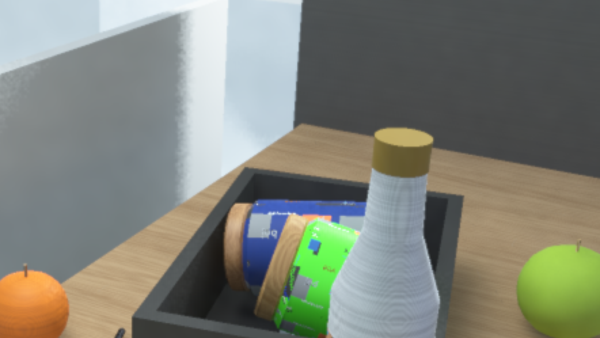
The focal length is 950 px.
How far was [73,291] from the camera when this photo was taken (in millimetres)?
797

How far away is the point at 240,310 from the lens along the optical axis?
2.569 feet

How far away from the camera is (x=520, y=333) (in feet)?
2.592

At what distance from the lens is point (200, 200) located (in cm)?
100.5

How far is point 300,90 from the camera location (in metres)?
1.259

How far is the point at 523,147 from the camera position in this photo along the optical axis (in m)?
1.168

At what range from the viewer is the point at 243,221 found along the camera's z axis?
74.4 centimetres

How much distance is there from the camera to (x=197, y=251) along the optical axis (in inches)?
28.21

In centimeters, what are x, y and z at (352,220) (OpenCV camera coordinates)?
(3.9, 3.9, 72.7)

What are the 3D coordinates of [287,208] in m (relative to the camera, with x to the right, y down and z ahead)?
(-0.010, 0.031, 0.745)

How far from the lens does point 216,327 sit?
613 millimetres

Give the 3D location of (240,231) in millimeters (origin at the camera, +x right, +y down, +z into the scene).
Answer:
(-46, 49, 739)
